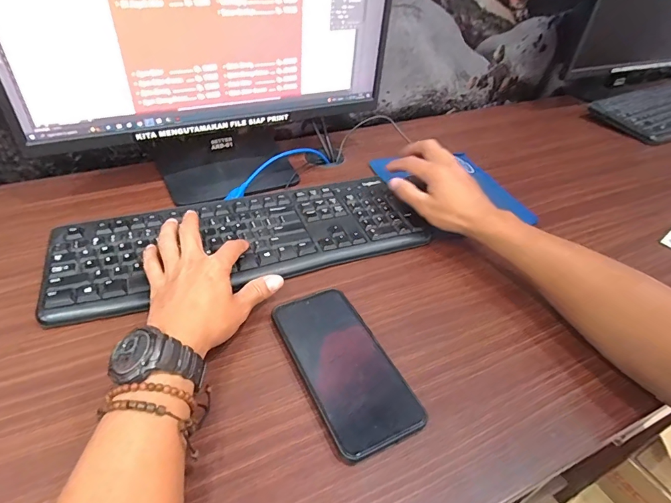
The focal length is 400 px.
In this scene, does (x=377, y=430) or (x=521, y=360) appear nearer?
(x=377, y=430)

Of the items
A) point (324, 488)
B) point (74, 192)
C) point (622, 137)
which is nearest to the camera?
point (324, 488)

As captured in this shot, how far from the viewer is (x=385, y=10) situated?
22.30 inches

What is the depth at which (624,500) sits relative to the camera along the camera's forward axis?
1010 millimetres

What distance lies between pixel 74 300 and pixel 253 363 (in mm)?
190

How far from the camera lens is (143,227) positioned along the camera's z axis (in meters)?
0.463

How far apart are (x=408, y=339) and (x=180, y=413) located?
0.743 ft

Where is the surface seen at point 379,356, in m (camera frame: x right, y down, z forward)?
(0.039, 0.096, 0.368)

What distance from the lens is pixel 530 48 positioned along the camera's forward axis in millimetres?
916

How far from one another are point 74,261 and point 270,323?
22.5cm

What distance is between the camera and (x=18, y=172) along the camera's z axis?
56.8 cm

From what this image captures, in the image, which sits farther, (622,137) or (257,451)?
(622,137)

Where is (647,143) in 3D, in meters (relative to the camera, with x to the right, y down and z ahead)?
(0.618, -0.215, 0.836)

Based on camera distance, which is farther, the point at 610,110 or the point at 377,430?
the point at 610,110

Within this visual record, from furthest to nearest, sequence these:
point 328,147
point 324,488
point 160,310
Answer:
point 328,147
point 160,310
point 324,488

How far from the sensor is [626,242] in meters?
0.586

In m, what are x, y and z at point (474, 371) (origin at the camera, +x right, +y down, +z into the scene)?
(0.131, 0.114, 0.386)

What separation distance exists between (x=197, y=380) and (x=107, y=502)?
0.098 metres

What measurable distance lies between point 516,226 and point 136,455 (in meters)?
0.407

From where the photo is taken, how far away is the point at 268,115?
577 millimetres

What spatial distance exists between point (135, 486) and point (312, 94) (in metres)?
0.527

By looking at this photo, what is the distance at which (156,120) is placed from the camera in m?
0.507

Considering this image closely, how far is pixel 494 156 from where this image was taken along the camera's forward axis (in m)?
0.752
